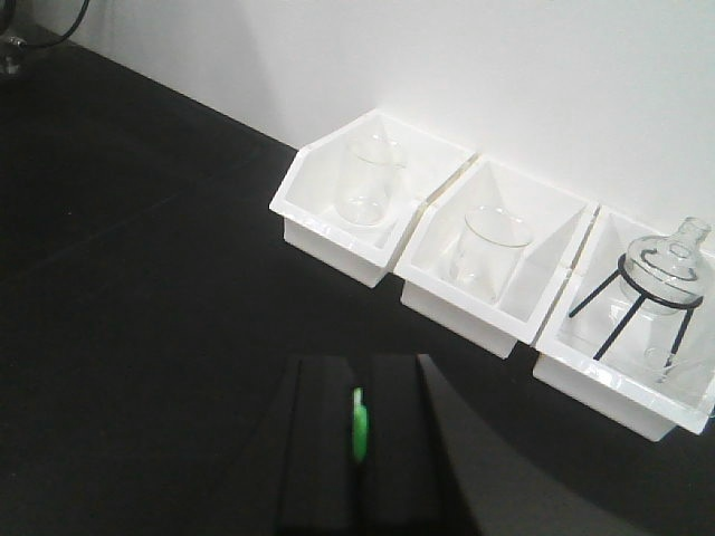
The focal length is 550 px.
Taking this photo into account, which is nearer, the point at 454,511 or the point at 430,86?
the point at 454,511

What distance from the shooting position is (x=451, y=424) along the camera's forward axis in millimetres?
89

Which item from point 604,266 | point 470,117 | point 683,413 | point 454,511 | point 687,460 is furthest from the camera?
point 470,117

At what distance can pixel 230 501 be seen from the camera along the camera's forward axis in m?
0.073

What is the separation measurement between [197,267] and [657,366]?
50.5 cm

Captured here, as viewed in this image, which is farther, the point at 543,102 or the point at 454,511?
the point at 543,102

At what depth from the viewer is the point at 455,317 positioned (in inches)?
23.19

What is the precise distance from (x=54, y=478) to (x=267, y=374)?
0.182 meters

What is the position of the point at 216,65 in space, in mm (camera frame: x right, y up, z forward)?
(-221, 289, 871)

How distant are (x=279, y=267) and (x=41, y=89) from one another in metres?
0.515

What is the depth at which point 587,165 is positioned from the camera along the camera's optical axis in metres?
0.667

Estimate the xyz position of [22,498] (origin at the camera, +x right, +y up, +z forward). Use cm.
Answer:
(-23.1, -17.3, 38.3)

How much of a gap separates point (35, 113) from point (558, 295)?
0.734 meters

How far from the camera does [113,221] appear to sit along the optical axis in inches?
25.04

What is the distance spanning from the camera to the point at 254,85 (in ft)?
2.804

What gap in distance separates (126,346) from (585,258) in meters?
0.457

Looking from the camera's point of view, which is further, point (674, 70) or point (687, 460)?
point (674, 70)

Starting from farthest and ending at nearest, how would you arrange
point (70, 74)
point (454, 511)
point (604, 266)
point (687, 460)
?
point (70, 74), point (604, 266), point (687, 460), point (454, 511)

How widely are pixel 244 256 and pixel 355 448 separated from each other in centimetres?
56.3

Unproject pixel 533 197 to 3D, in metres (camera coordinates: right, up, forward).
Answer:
(0.224, 0.066, 0.704)

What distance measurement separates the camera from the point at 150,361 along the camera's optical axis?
495 millimetres

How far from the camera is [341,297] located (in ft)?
2.011

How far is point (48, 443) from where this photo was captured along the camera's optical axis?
0.418 meters
